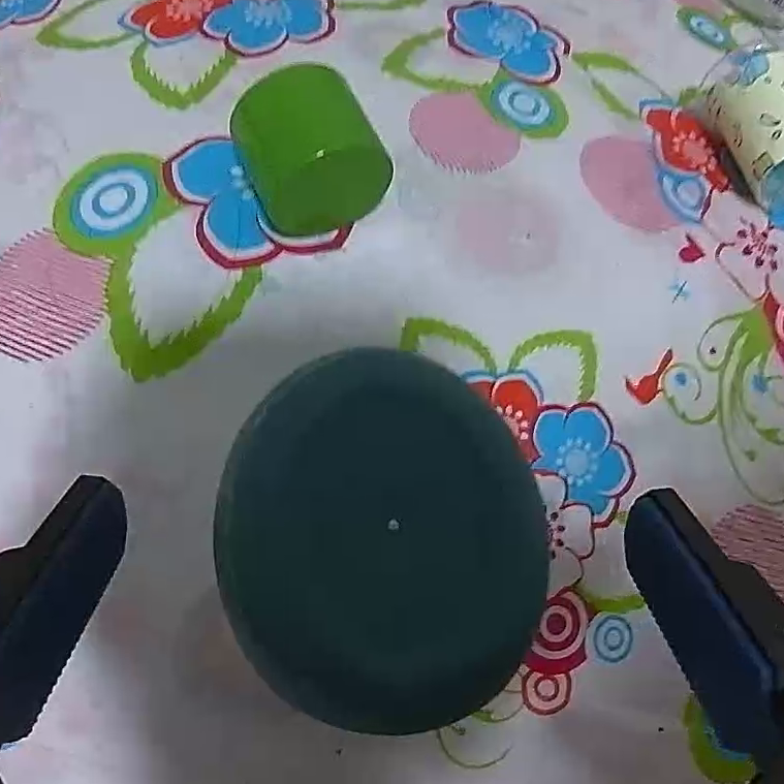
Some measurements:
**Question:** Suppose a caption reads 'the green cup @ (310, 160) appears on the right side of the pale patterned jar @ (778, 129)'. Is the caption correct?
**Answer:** No.

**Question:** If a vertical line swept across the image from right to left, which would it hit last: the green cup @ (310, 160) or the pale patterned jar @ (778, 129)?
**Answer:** The green cup.

